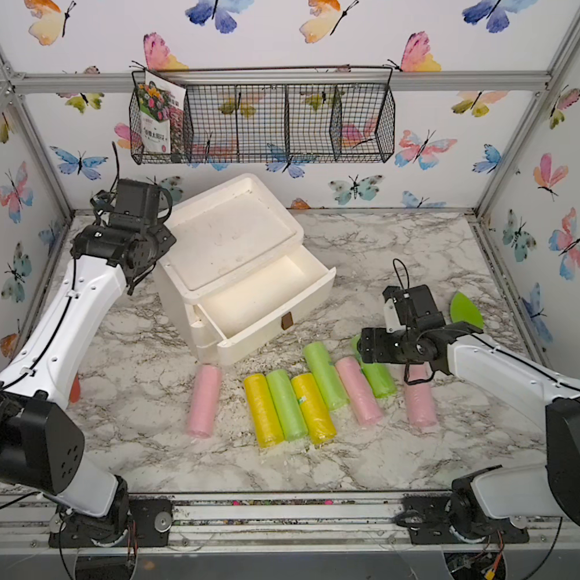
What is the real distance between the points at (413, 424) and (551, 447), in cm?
40.7
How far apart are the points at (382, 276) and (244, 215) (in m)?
0.42
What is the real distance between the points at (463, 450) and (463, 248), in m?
0.53
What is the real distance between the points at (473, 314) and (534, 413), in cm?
55.4
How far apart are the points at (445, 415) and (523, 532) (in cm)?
21.3
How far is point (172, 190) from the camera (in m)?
1.22
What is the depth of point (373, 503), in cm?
78.1
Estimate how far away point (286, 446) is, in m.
0.84
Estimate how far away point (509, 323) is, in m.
1.01
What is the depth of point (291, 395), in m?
0.86
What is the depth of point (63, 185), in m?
1.19
